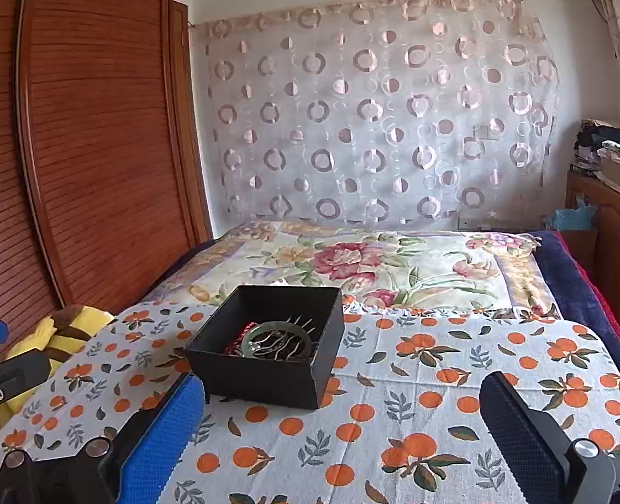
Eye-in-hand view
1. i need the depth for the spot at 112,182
99.9 cm
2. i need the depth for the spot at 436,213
205.1 cm
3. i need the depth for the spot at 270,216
236.7 cm
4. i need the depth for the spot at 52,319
53.6 cm
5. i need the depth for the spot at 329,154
210.2 cm
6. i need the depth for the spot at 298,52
190.0 cm
